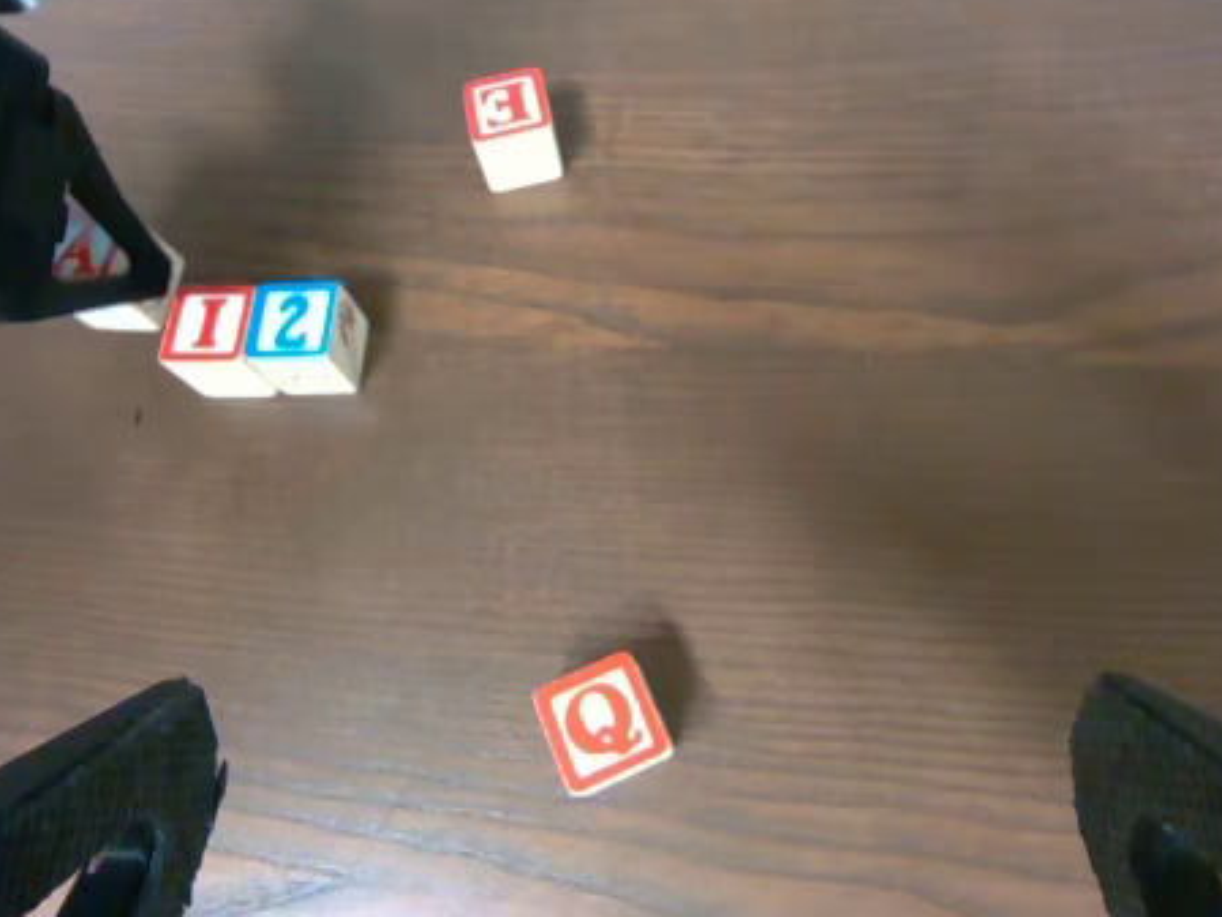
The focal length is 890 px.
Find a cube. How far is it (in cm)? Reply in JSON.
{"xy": [510, 115], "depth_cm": 32.5}
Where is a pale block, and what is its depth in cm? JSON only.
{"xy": [200, 355], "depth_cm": 29.7}
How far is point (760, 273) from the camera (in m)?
0.324
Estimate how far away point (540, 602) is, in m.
0.286
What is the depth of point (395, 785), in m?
0.269
